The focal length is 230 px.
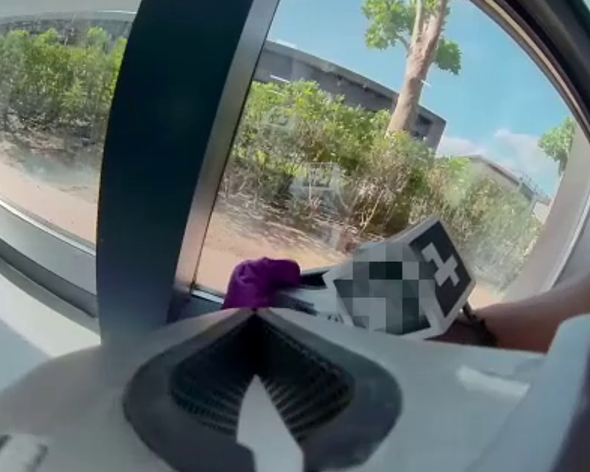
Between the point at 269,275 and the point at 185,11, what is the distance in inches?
9.77

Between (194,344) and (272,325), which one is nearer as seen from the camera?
(194,344)

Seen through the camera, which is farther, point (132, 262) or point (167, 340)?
point (132, 262)

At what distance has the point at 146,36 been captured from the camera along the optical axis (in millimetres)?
82

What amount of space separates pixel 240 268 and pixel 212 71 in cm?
20.6

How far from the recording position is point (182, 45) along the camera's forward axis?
0.090 meters

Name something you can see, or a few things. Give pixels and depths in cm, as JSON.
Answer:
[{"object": "post", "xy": [201, 65], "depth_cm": 9.8}, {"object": "cloth", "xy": [260, 280], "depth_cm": 25.2}]

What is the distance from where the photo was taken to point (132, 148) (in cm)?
11.2

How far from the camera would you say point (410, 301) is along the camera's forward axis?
0.487 ft

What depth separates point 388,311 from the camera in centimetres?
15.2

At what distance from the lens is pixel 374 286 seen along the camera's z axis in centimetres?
15.2

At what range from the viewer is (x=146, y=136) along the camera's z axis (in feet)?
0.364

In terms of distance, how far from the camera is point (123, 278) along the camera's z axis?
0.514ft

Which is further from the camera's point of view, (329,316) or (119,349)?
(329,316)

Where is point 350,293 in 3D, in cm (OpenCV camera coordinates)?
(3.9, 4.1, 16.1)

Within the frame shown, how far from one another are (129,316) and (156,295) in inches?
1.87

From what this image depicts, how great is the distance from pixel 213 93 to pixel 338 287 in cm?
15.2

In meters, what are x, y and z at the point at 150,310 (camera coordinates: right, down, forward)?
(-0.123, 0.070, 0.174)
